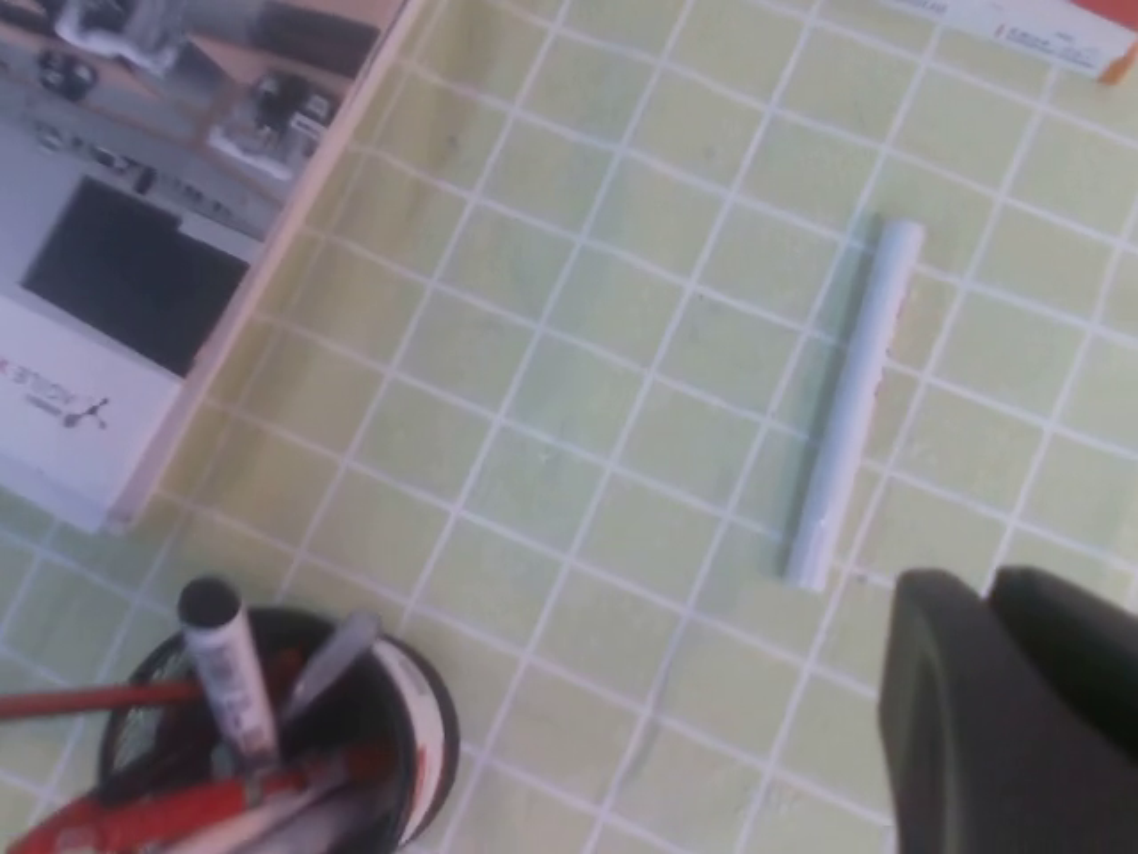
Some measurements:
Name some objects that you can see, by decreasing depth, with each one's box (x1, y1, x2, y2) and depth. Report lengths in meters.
white marker: [786, 221, 925, 592]; 0.400 m
red pen: [0, 651, 302, 722]; 0.334 m
gray marker: [279, 612, 382, 726]; 0.300 m
white marker: [178, 576, 279, 767]; 0.276 m
red pen: [7, 744, 395, 854]; 0.274 m

